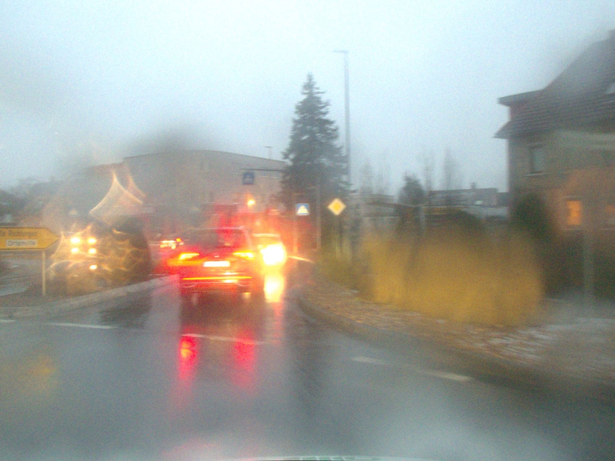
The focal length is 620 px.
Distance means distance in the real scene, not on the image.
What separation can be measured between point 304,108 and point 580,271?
46.6 m

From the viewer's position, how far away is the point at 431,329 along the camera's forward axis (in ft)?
29.3

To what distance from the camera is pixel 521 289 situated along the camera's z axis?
9.19m

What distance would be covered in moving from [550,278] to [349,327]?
13.5ft

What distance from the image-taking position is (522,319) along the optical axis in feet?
29.7

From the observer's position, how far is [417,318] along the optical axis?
33.0 feet

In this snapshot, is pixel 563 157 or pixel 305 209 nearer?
pixel 563 157

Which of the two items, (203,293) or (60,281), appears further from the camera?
(60,281)

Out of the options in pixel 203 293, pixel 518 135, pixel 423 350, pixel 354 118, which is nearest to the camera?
pixel 423 350

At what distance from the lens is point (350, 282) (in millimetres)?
15903

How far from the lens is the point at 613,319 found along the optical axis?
721 centimetres

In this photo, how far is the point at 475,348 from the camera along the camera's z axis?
7.54 metres

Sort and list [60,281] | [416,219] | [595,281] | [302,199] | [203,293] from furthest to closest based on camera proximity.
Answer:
1. [302,199]
2. [416,219]
3. [60,281]
4. [203,293]
5. [595,281]

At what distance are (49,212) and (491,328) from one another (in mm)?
41599

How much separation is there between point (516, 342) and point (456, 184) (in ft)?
50.2

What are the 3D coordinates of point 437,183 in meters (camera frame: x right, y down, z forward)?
(5.35, -1.84, 25.62)

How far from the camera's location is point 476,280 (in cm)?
976

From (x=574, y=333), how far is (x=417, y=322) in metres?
2.36

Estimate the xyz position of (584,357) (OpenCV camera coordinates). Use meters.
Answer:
(3.00, 1.31, 6.76)

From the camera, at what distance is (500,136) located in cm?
3704

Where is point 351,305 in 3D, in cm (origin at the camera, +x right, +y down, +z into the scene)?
(83, 137, 1184)

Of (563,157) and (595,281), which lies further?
(595,281)

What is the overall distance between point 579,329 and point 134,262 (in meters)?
13.4
